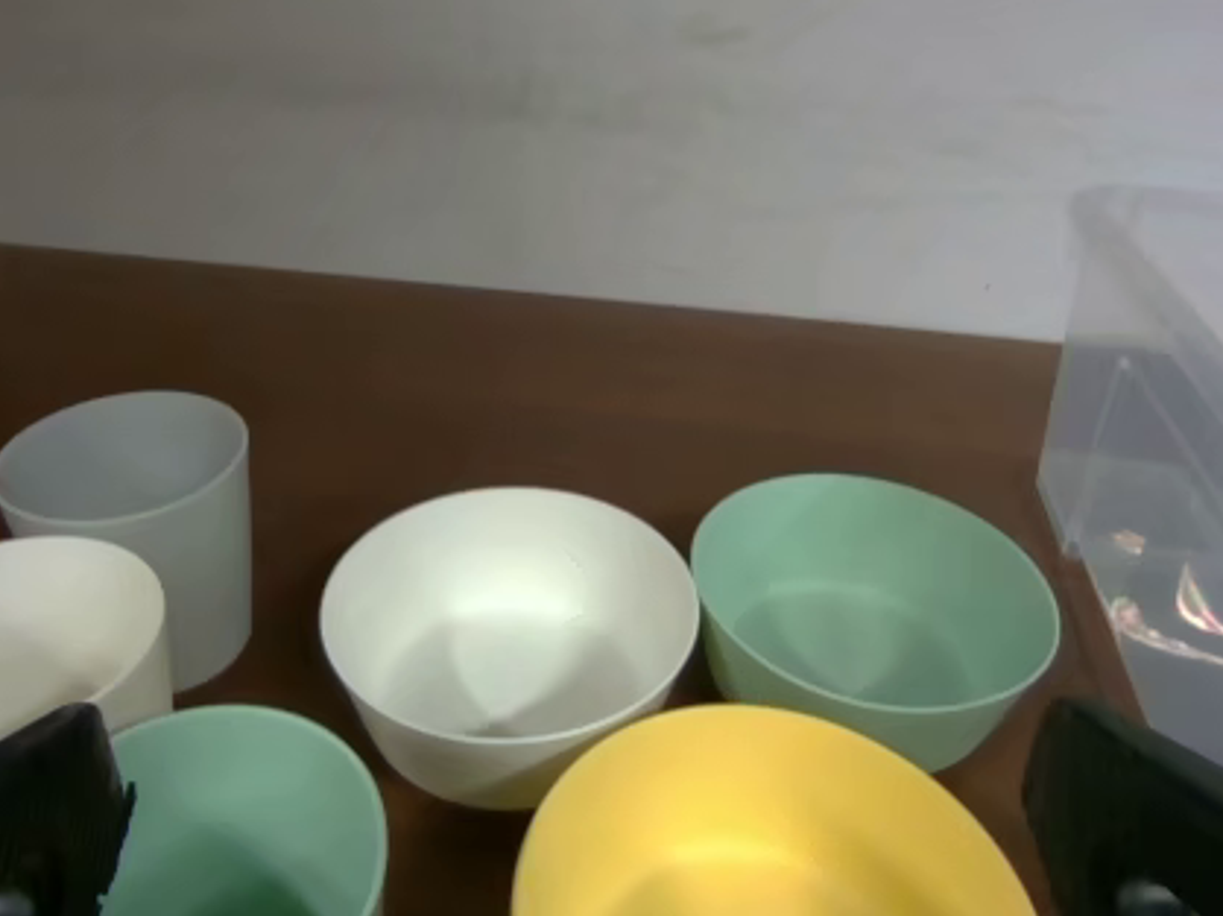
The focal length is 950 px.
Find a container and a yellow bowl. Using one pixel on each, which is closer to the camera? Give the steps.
Container: at (507, 601), depth ≈ 35.6 cm
Yellow bowl: at (735, 823), depth ≈ 26.6 cm
Depths: 26.6 < 35.6
Answer: yellow bowl
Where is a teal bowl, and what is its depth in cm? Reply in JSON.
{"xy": [885, 627], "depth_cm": 36.1}
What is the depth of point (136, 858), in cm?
20.9
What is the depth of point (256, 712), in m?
0.208
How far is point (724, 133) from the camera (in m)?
0.572
